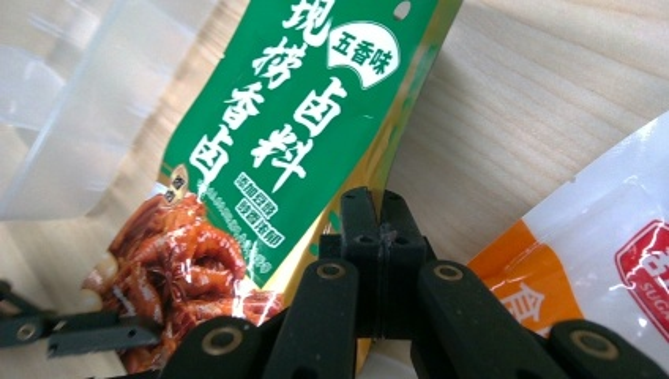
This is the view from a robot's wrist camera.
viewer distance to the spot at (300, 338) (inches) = 2.1
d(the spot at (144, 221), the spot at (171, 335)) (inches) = 2.3
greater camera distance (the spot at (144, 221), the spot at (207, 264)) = spot at (144, 221)
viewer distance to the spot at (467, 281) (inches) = 2.6
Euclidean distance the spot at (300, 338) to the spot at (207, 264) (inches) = 4.2
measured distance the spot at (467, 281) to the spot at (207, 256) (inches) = 4.5
